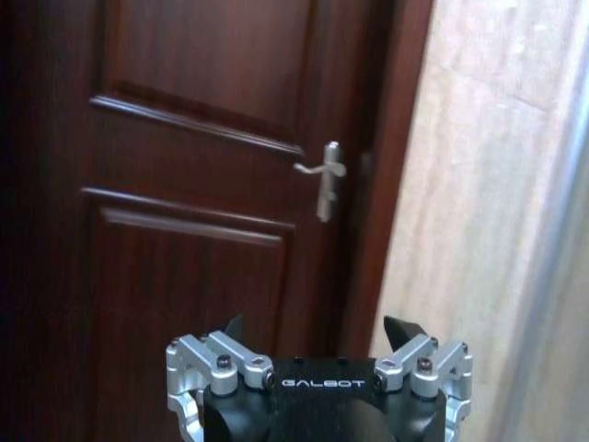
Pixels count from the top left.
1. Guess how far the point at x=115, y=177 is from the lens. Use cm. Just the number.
62.2
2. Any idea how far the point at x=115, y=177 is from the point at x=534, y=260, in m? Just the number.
1.087
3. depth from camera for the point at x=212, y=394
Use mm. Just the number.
138
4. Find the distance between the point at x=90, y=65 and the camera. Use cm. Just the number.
57.8
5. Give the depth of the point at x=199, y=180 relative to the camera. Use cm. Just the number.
66.7
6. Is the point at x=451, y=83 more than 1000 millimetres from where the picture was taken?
No
